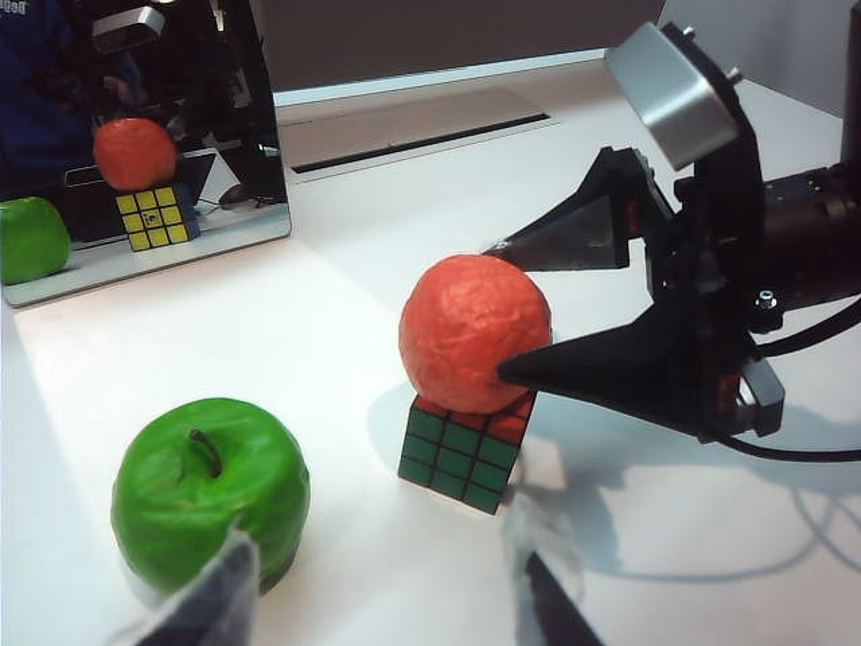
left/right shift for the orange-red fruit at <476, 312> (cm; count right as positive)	2.2
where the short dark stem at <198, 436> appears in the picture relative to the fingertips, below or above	above
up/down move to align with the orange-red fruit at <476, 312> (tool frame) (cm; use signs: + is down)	4.2
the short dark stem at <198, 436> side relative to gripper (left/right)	left
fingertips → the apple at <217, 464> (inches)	7.0
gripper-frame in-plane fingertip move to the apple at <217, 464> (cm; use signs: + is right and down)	[-8.4, 9.3]
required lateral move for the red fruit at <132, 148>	left
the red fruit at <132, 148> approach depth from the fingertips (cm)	33.4
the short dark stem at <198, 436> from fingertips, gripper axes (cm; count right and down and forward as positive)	[-8.8, 7.7, 12.5]
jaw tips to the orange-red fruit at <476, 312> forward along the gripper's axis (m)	0.165
